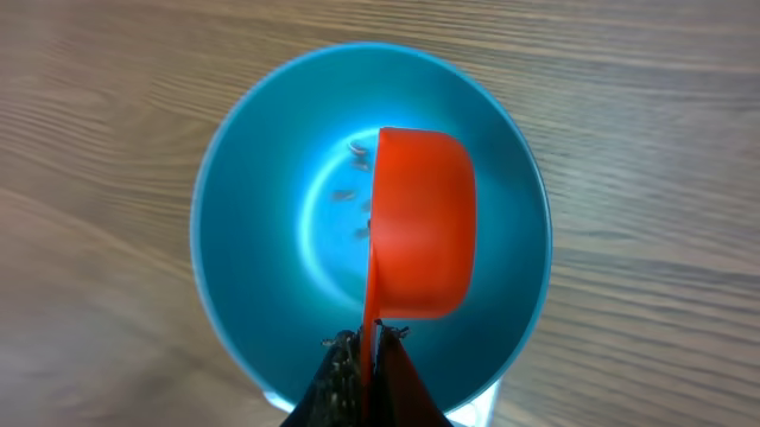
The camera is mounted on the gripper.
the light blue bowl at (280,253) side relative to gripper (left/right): left
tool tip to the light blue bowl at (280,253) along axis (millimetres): 129
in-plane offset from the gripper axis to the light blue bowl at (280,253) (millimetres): left 59 / down 48
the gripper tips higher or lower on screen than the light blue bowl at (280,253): lower
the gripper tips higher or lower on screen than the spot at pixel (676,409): higher
